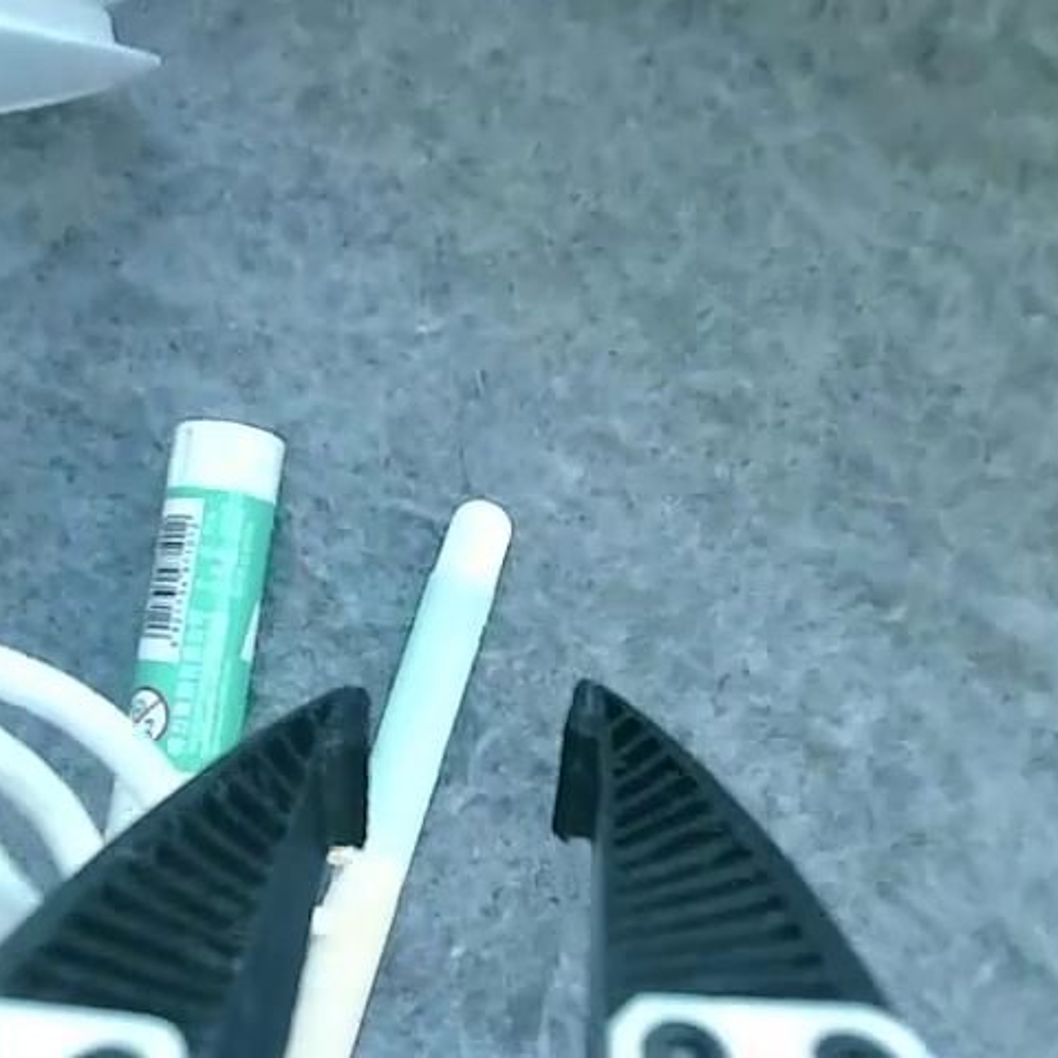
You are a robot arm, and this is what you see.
- As the image shows it, is the green glue stick at (212, 583) left or right of the white pen at (448, 607)?
- left
- Is the green glue stick at (212, 583) narrow enough for the jaws at an opening of 4 cm?
- yes
